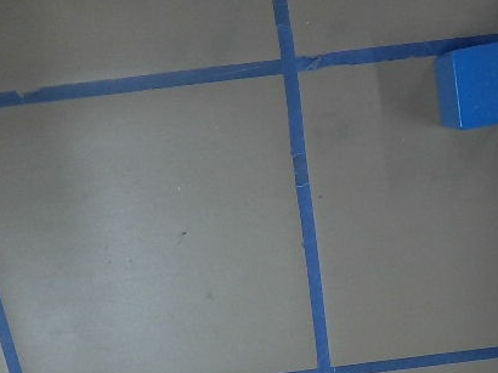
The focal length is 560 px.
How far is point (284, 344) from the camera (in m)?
0.46
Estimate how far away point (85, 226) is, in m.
0.42
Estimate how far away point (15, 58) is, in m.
0.39
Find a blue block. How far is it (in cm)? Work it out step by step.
Position in the image: (485, 80)
Edge pixels: (478, 47), (492, 124)
Span in the image = √((492 - 478)² + (124 - 47)²) = 78 px
True span ≈ 4.9 cm
Depth = focal length · true span / span in the image = 560 · 4.9 / 78 = 35.2 cm
